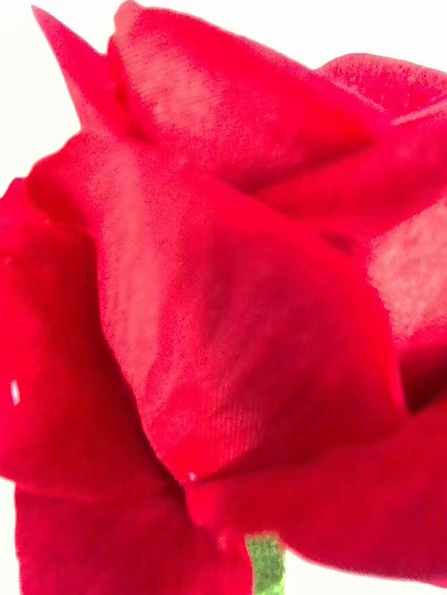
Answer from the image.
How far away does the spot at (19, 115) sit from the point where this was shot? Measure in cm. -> 7.7 centimeters
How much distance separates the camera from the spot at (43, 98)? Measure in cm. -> 7.6 centimeters
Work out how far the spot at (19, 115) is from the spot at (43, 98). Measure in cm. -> 0.6 centimeters
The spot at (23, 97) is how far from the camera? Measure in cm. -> 7.6 centimeters
